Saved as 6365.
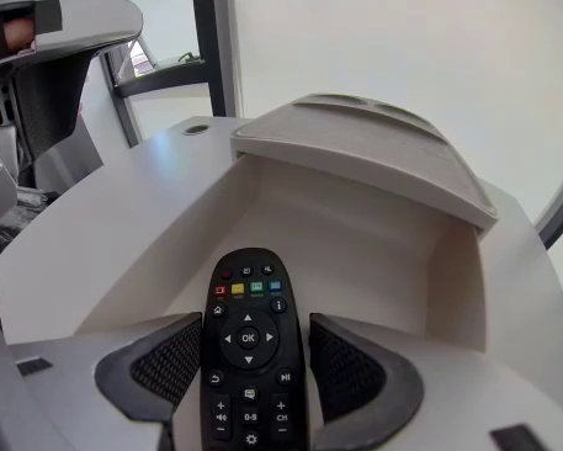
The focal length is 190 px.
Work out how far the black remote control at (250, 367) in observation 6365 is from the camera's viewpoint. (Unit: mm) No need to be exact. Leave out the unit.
86
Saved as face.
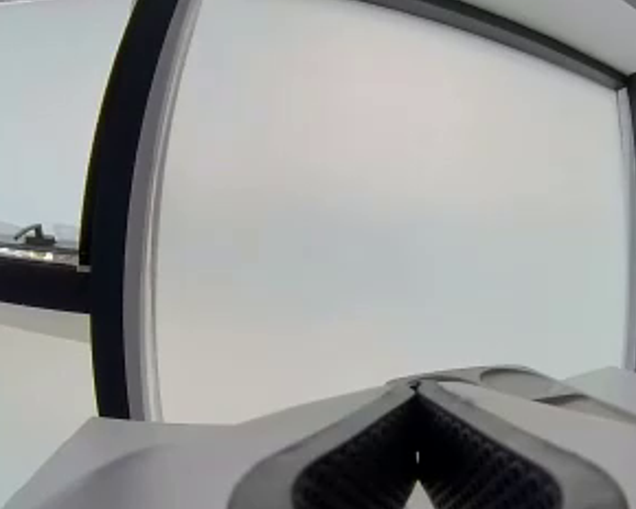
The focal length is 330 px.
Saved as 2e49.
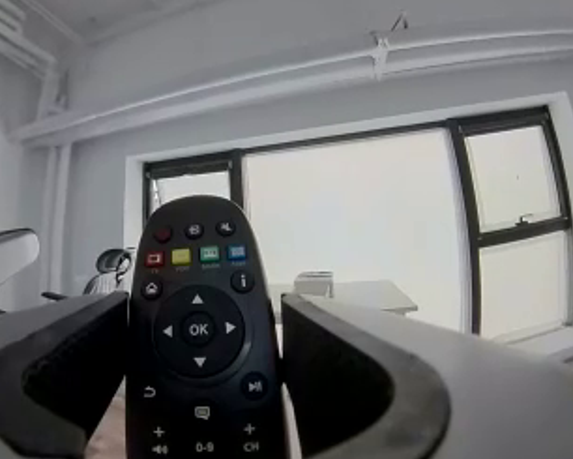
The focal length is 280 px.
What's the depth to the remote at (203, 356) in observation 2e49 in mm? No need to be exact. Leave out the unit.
105
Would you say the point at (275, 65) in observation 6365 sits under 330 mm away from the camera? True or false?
false
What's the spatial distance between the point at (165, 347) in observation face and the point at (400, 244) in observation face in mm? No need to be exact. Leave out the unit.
609
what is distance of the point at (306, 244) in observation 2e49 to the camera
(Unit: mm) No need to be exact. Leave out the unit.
2234
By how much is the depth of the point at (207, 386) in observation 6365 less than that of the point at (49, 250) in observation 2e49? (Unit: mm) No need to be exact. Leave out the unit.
1877
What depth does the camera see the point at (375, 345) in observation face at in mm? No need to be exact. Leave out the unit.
813
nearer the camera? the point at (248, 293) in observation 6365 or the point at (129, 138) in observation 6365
point at (248, 293) in observation 6365
